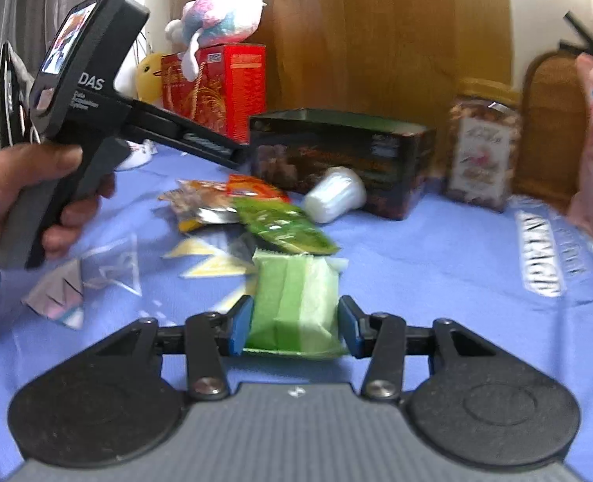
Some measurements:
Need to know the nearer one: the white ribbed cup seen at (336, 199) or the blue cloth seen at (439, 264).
blue cloth
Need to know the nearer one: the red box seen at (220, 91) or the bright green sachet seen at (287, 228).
bright green sachet
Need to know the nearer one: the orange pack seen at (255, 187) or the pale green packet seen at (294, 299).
pale green packet
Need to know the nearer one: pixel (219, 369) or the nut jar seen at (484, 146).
pixel (219, 369)
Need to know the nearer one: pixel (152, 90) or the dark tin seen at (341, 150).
dark tin seen at (341, 150)
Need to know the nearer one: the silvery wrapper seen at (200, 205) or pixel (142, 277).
pixel (142, 277)
